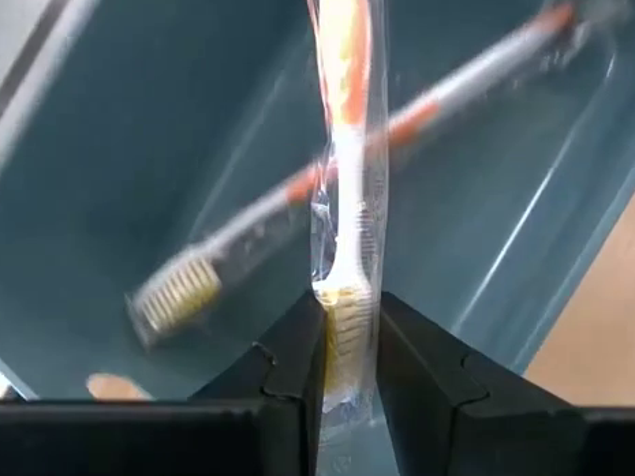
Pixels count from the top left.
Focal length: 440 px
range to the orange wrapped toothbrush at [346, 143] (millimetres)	99
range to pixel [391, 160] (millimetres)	154
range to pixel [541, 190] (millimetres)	150
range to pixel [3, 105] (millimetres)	1377
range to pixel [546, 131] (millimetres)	152
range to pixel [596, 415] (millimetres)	36
